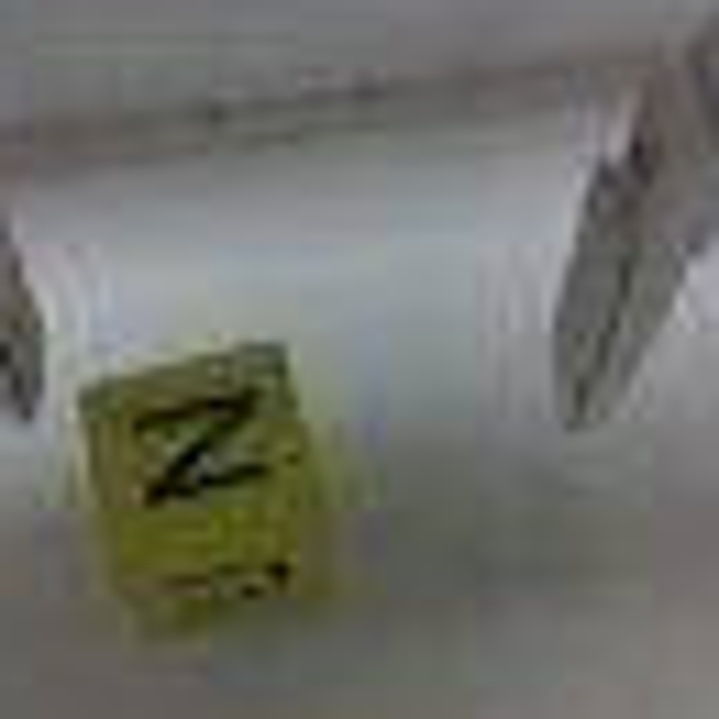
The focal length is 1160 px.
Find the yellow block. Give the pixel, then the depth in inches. (x=215, y=492), 7.0 inches
